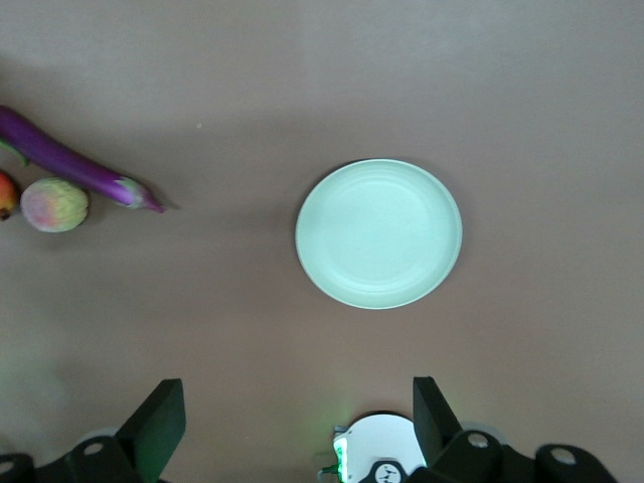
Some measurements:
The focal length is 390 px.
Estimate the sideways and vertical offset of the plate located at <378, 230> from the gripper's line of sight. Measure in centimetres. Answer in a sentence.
Aiming the tool tip at the plate located at <378, 230> without moving forward requires 9.1 centimeters right and 3.2 centimeters up.
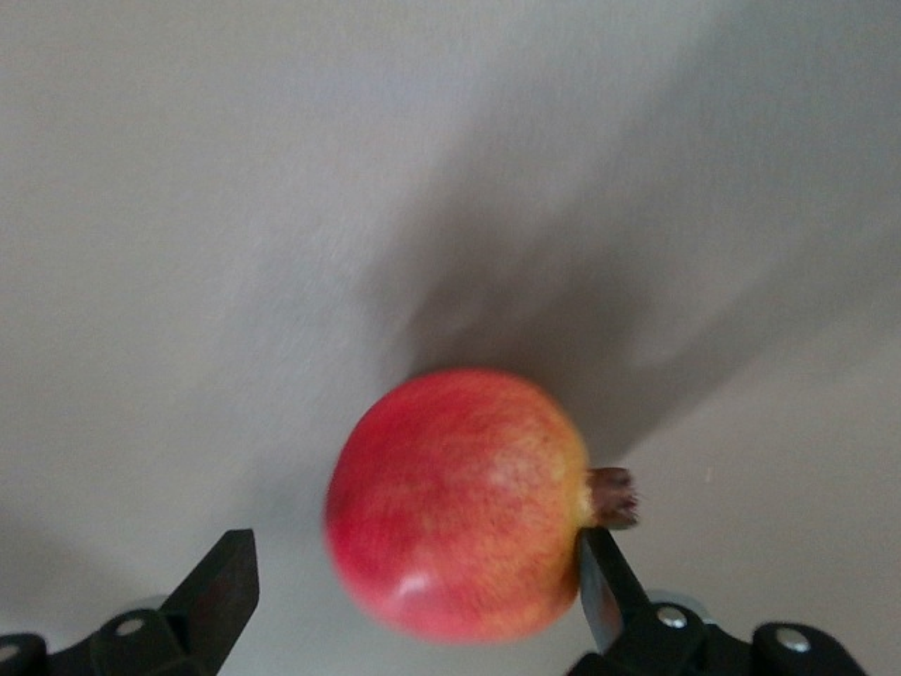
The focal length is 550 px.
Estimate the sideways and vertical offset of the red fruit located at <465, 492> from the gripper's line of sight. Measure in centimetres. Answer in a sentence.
Aiming the tool tip at the red fruit located at <465, 492> without moving forward requires 1.3 centimeters right and 2.7 centimeters up.
